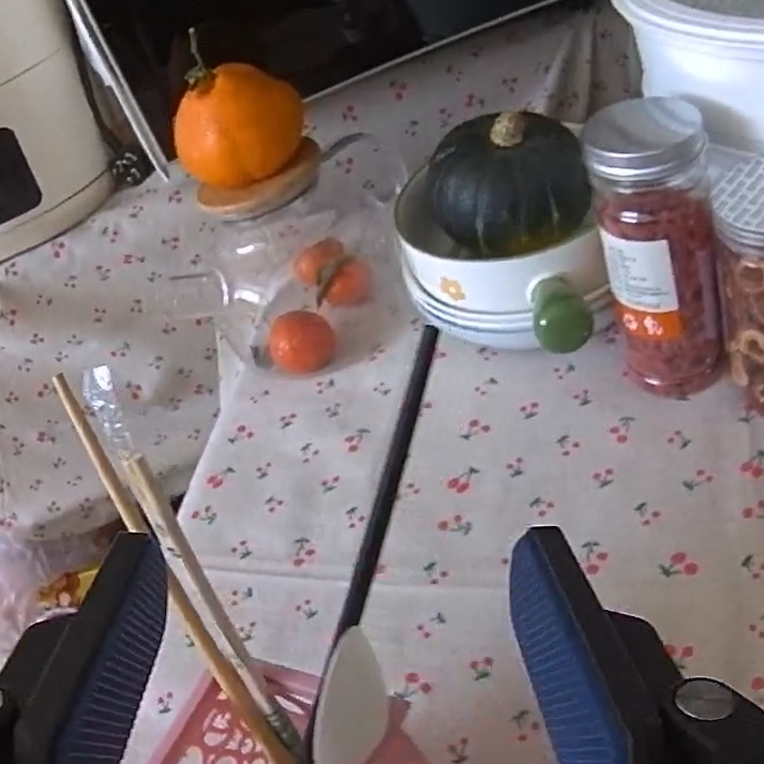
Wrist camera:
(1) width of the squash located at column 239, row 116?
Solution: roughly 7.6cm
